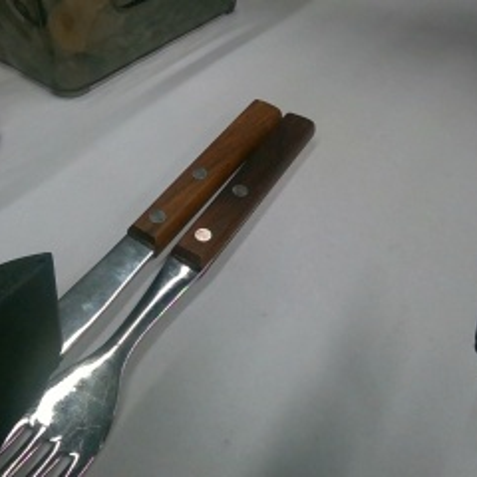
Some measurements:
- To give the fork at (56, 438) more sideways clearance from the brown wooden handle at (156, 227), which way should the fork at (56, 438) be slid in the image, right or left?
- Left.
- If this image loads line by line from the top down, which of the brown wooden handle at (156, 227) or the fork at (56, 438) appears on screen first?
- The brown wooden handle.
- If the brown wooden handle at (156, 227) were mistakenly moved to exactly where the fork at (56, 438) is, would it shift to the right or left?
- Left.
